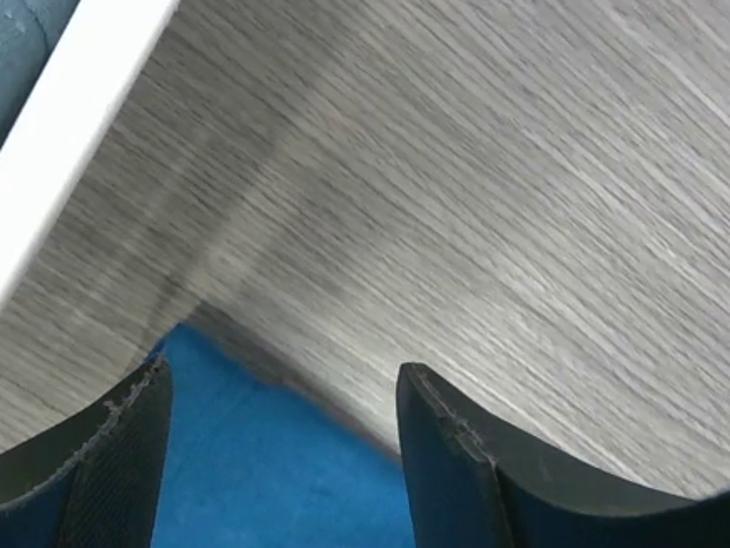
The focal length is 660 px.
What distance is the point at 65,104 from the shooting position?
8.3 centimetres

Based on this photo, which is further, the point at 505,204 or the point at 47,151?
the point at 505,204

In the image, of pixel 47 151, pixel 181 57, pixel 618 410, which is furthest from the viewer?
pixel 618 410

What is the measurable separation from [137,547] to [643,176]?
0.532 feet

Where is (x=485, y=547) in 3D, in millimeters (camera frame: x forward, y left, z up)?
(86, -16, -36)

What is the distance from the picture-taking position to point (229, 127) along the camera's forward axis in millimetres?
169

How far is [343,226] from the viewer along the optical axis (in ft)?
0.594

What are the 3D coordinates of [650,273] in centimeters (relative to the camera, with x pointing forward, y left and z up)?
(20.0, -8.3, 0.0)

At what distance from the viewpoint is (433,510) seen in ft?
0.378

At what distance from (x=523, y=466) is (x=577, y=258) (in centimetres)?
11.7

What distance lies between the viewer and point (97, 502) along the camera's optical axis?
88mm

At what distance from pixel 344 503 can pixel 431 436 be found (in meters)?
0.096

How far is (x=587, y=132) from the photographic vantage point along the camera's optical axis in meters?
0.187

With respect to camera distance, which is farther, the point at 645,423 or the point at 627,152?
the point at 645,423

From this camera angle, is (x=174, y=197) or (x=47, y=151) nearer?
(x=47, y=151)

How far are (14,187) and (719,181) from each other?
0.186 metres

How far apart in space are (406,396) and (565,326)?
0.255 feet

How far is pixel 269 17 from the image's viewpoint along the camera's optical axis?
0.165m

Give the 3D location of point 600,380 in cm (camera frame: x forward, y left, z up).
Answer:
(20.6, -7.2, -3.3)

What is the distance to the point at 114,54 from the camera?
0.274ft

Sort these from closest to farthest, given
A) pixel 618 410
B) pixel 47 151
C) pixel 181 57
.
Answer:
pixel 47 151 → pixel 181 57 → pixel 618 410

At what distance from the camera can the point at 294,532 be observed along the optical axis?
0.657 ft

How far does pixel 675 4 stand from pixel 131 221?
0.509 ft
